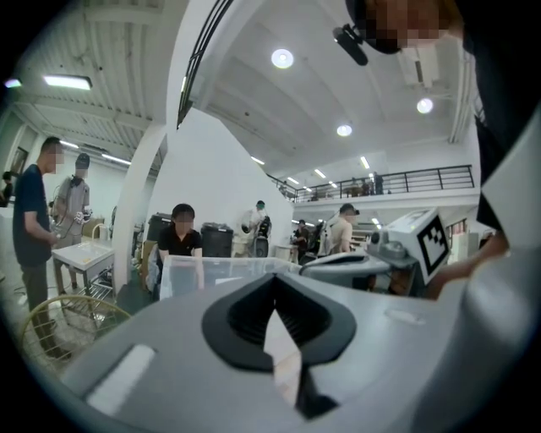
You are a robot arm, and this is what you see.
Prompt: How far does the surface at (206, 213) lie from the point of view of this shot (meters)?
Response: I'd estimate 2.612 meters.

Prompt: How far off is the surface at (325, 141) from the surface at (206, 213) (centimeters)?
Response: Best guess: 617.2 centimeters.

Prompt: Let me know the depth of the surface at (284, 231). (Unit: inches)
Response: Somewhere near 170.3 inches.

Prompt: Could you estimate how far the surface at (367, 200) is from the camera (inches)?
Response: Around 164.9 inches.

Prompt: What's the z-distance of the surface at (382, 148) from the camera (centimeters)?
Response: The surface at (382, 148) sits about 465.3 centimeters away.

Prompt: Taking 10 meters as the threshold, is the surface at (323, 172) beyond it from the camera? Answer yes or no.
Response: no

